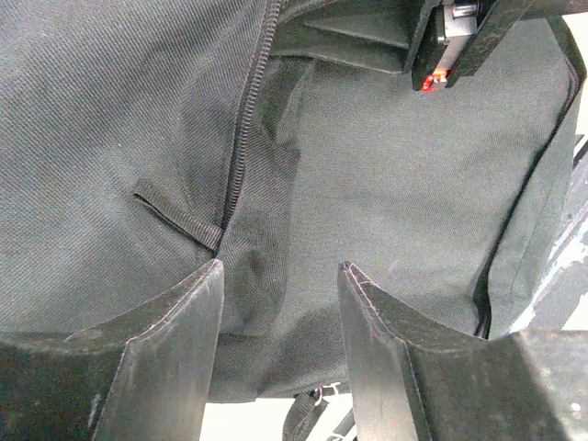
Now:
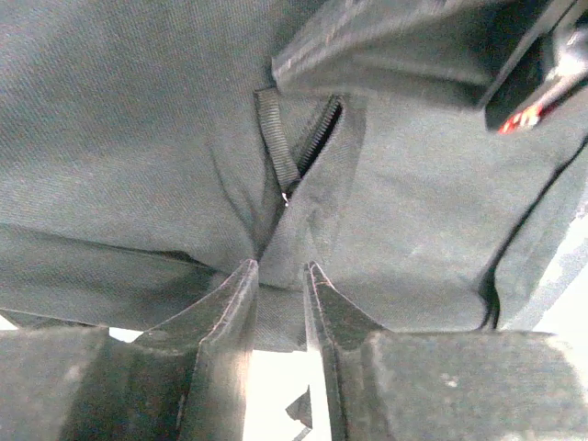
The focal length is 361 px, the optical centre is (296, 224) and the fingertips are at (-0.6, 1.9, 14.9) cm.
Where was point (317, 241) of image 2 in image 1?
[264, 281]
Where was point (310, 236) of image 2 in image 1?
[254, 278]
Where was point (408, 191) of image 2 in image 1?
[369, 206]
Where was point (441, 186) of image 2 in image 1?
[404, 197]
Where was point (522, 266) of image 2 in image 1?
[518, 263]
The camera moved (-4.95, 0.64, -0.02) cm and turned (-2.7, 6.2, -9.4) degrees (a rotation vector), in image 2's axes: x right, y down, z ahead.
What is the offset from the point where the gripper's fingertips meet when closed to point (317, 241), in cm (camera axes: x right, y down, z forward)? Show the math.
In image 1: (264, 281)
Lens distortion: small
Without the rotation = (264, 281) rotated by (2.7, -6.2, 9.4) degrees = (217, 255)
Parallax in x = 217 − 317 = -100 px
Pixels from centre = 217 − 296 = -79 px
Depth = (focal length × move right − pixels from centre × move ahead) / parallax = (361 × (-4.95) − (-79) × (-0.02)) / (-100) = (-1786.95 − 1.58) / (-100) = -1788.53 / (-100) = 17.9 cm
Right of the camera = (x − centre x) × depth / focal length = (317 − 296) × 17.9 / 361 = 1.0 cm
Down from the camera = (y − centre y) × depth / focal length = (241 − 224) × 17.9 / 361 = 0.8 cm
Offset = (right, down, depth) − fingertips = (1.0, 0.8, 17.9) − (-0.6, 1.9, 14.9) = (1.6, -1.1, 3.0) cm
If I closed now, would that point be between the fingertips? no
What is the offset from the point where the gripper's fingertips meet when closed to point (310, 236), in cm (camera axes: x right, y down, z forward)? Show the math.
In image 1: (254, 278)
Lens distortion: small
Without the rotation = (254, 278) rotated by (2.7, -6.2, 9.4) degrees = (207, 251)
Parallax in x = 207 − 310 = -103 px
Pixels from centre = 207 − 296 = -89 px
Depth = (focal length × move right − pixels from centre × move ahead) / parallax = (361 × (-4.95) − (-89) × (-0.02)) / (-103) = (-1786.95 − 1.78) / (-103) = -1788.73 / (-103) = 17.4 cm
Right of the camera = (x − centre x) × depth / focal length = (310 − 296) × 17.4 / 361 = 0.7 cm
Down from the camera = (y − centre y) × depth / focal length = (236 − 224) × 17.4 / 361 = 0.6 cm
Offset = (right, down, depth) − fingertips = (0.7, 0.6, 17.4) − (-0.6, 1.9, 14.9) = (1.3, -1.3, 2.5) cm
If I closed now, would that point be between the fingertips? no
